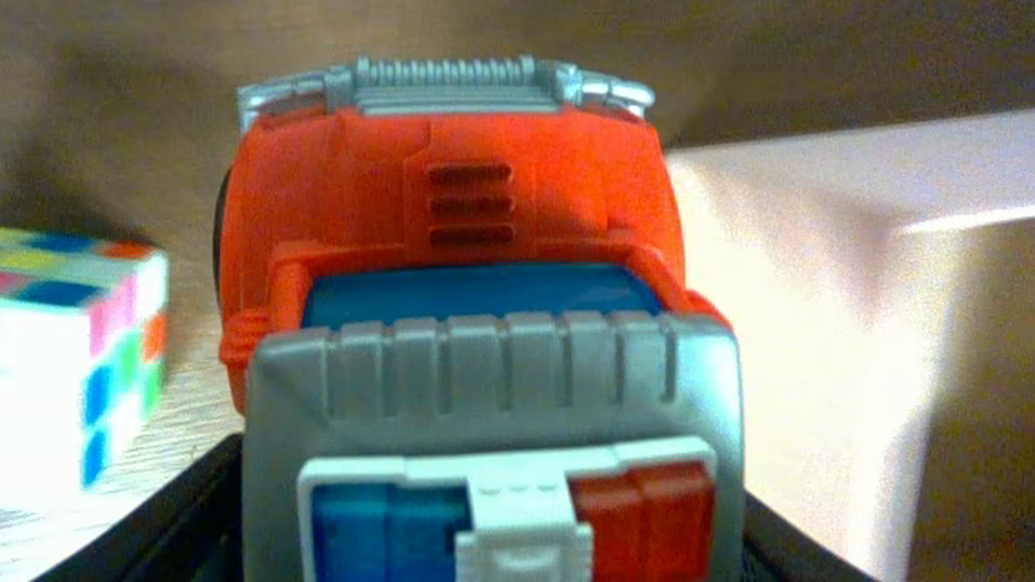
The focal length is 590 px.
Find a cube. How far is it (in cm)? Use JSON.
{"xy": [19, 315], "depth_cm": 13.8}
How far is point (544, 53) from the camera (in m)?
0.188
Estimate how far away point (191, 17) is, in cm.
17.6
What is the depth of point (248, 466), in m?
0.062
